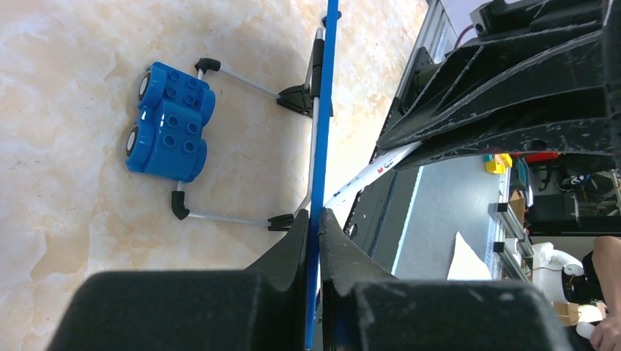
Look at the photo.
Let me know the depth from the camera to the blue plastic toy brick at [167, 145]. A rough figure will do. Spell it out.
Twenty-four centimetres.
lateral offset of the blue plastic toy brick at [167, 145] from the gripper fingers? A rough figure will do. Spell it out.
Eleven centimetres left.
